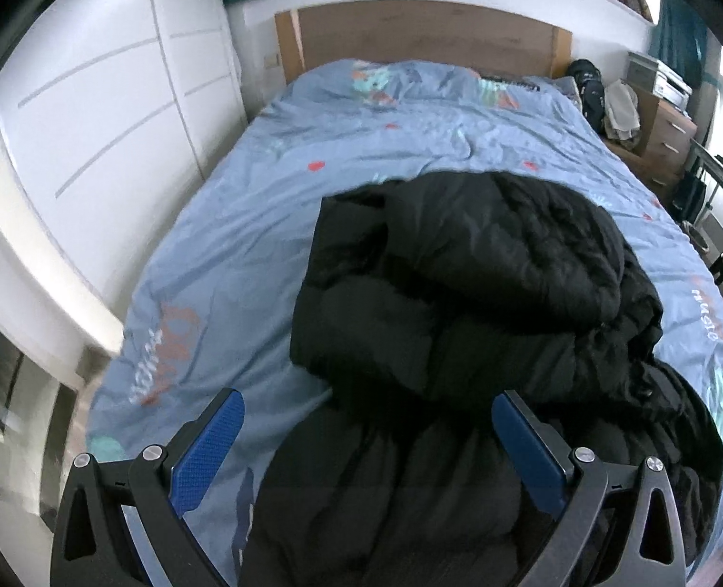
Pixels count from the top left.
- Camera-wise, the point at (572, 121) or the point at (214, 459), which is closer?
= point at (214, 459)
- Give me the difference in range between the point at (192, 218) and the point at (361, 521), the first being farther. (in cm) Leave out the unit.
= 34
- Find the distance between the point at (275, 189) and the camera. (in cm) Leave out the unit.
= 54
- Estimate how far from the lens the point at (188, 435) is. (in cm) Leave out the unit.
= 7
